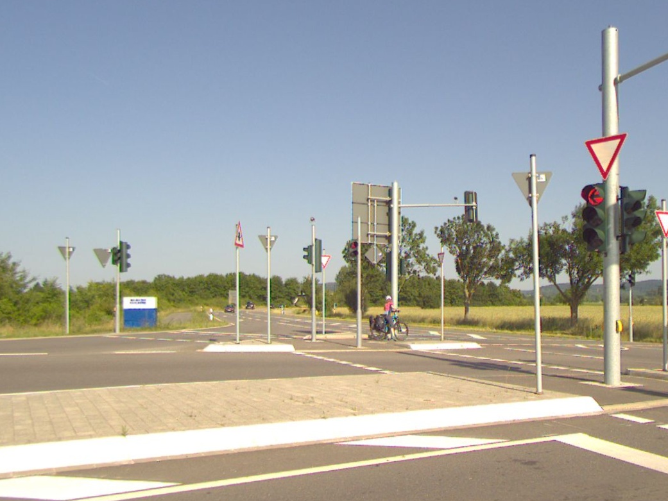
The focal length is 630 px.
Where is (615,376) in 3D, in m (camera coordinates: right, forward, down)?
(4.96, 10.70, 2.14)

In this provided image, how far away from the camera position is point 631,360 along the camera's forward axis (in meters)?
14.4

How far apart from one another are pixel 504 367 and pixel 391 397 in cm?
575

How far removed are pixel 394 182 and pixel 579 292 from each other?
26.4 m

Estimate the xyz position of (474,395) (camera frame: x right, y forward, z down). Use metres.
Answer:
(1.82, 7.95, 1.80)

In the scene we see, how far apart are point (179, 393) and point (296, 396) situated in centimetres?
144

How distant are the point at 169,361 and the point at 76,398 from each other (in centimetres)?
573

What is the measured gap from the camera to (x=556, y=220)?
151 feet

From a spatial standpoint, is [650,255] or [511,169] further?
[650,255]

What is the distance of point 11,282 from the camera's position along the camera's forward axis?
126ft

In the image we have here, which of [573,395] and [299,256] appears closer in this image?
[573,395]

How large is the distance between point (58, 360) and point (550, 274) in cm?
4164

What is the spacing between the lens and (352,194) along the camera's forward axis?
82.2 feet

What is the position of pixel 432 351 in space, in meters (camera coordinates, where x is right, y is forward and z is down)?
(2.72, 16.96, 2.64)

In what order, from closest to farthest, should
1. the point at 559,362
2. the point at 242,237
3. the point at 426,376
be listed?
the point at 426,376 → the point at 559,362 → the point at 242,237

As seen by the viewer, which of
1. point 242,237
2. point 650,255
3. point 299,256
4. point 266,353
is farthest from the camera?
point 650,255

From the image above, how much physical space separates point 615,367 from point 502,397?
6283 millimetres

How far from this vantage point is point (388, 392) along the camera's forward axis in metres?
8.14

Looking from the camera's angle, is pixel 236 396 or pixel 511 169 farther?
pixel 511 169

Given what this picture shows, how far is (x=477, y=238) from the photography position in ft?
193

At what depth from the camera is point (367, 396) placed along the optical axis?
7777 millimetres

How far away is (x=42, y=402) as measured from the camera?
7136 millimetres

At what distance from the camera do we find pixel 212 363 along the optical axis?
12843 mm
